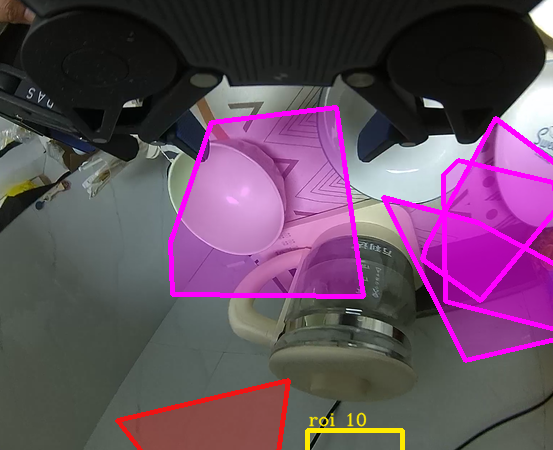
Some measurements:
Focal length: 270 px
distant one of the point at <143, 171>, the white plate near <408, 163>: point at <143, 171>
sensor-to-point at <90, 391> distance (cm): 53.2
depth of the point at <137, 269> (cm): 81.2
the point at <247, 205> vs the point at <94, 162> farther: point at <94, 162>
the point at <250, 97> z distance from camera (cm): 28.9
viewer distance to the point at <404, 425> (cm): 23.5
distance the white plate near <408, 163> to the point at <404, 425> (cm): 31.7
